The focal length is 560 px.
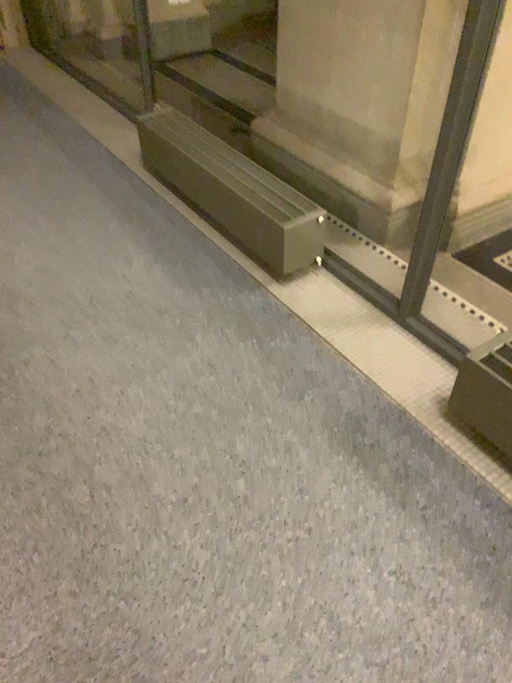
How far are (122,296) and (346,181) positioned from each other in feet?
3.61

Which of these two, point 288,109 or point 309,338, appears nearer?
point 309,338

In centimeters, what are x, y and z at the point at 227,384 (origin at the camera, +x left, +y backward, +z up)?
(9, -181, -16)

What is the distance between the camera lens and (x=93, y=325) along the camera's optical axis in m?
2.02

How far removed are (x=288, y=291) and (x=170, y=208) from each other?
838 mm

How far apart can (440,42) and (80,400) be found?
1.78 metres

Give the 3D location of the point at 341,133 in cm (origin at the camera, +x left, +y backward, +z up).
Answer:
(-37, -245, 87)

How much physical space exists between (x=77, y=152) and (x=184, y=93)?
101 cm

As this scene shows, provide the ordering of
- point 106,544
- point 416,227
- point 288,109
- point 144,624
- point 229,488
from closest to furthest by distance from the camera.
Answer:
point 144,624
point 106,544
point 229,488
point 416,227
point 288,109

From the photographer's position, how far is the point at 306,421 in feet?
5.57

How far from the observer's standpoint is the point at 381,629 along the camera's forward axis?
126cm

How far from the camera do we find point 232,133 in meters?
3.35

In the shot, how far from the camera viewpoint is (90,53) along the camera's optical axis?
428 centimetres

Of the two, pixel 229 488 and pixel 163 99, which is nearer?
pixel 229 488

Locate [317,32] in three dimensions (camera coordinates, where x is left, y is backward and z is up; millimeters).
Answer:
(-266, -2400, 1285)

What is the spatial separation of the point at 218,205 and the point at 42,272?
30.2 inches

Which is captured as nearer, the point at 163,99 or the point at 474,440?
the point at 474,440

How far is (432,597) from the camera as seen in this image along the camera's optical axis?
4.29 ft

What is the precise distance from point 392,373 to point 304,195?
121 cm

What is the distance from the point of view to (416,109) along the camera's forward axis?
6.87 ft

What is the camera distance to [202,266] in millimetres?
2271

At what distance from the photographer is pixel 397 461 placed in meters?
1.58

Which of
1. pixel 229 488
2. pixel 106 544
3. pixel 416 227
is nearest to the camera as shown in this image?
pixel 106 544
